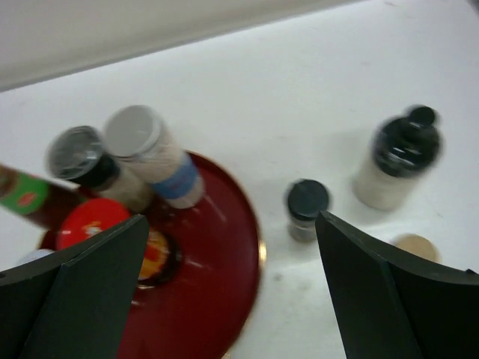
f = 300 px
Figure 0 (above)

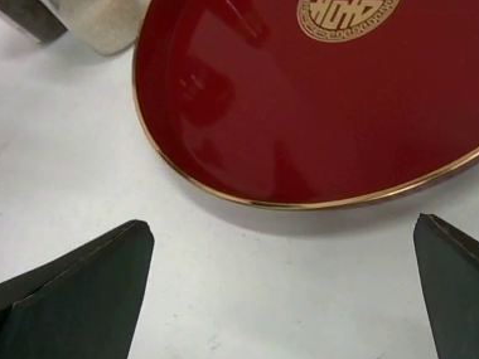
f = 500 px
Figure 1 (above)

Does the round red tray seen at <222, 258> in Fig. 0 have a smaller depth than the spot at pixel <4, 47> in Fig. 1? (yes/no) yes
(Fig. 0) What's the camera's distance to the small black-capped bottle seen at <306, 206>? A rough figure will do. about 26 cm
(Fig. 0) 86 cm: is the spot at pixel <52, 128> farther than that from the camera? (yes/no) no
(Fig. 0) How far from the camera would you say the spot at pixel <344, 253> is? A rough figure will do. about 11 cm
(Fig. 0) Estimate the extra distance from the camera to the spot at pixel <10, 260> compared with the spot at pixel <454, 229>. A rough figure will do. about 8 cm
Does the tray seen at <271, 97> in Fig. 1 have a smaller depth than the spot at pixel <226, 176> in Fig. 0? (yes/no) yes
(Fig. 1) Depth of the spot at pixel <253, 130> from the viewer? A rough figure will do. about 30 cm
